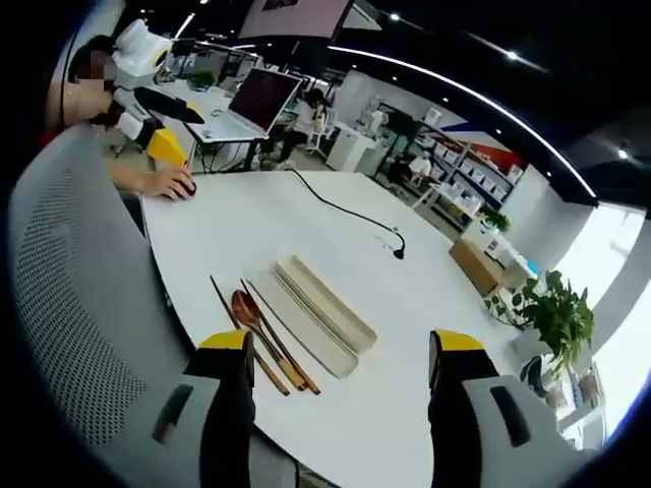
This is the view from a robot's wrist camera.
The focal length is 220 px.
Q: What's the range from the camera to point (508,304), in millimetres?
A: Close to 597 mm.
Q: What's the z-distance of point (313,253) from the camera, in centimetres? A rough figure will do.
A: It's about 51 cm away.
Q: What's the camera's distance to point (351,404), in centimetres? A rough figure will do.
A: Point (351,404) sits about 26 cm away.
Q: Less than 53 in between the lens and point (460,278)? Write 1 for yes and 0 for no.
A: 1
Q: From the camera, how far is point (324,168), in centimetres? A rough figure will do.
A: Roughly 365 cm.
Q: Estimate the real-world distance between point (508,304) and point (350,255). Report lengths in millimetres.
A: About 648 mm.
